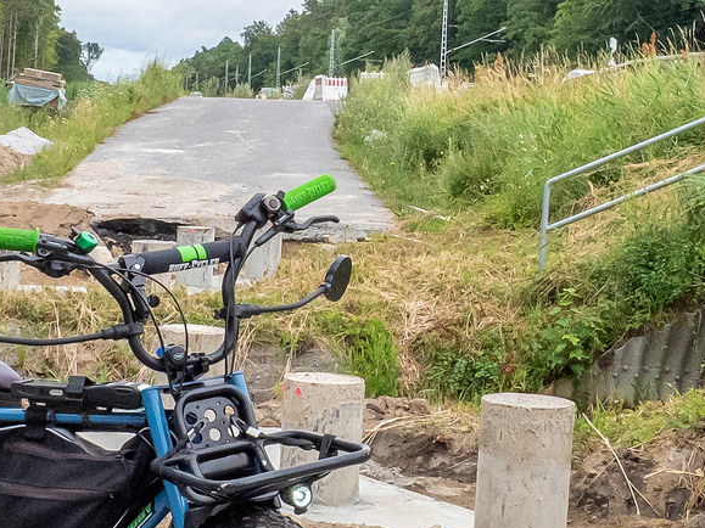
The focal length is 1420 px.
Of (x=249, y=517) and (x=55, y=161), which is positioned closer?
(x=249, y=517)

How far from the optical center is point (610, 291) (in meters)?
9.33

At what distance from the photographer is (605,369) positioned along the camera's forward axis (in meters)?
9.04

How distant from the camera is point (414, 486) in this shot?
7.83 m

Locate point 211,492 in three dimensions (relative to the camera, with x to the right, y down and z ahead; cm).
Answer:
(-25, 41, 251)

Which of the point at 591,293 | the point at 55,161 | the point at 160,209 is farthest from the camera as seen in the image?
the point at 55,161

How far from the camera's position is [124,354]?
8.66 metres

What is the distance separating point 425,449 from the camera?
27.2ft

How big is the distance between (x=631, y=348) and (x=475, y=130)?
8.04 metres

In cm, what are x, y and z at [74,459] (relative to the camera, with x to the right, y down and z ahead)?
(-54, 38, 277)

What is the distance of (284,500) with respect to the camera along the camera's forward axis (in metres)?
2.69

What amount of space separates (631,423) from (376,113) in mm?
17279

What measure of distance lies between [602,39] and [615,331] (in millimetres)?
54177

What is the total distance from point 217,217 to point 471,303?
16.7ft

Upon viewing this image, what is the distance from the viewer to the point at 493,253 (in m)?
11.3

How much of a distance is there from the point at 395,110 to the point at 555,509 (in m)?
17.0

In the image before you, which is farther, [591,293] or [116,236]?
[591,293]

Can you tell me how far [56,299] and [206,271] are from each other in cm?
122

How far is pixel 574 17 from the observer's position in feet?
218

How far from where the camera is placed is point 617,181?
1197 centimetres

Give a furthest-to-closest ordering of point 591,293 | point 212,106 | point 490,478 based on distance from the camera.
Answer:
point 212,106 > point 591,293 > point 490,478

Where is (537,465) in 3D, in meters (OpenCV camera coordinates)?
(0.79, 0.87, 6.07)

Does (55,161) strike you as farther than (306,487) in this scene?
Yes
